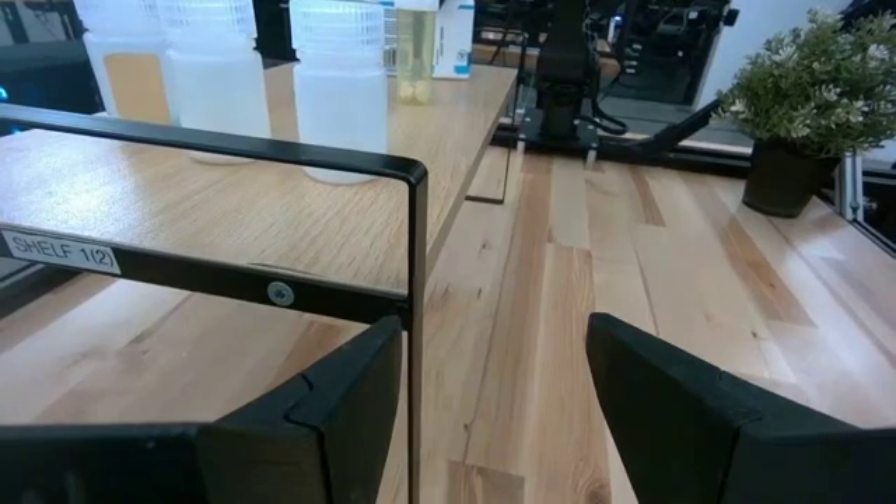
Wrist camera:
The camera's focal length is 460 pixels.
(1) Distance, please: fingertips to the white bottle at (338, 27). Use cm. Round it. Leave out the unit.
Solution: 11
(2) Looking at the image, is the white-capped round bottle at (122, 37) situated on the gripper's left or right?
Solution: left
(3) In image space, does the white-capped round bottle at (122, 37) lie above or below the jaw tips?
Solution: above
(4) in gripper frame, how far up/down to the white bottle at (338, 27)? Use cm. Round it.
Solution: 8 up
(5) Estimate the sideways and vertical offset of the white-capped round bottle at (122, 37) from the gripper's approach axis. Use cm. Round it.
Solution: 14 to the left and 8 up
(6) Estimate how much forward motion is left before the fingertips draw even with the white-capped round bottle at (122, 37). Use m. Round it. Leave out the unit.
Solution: 0.10
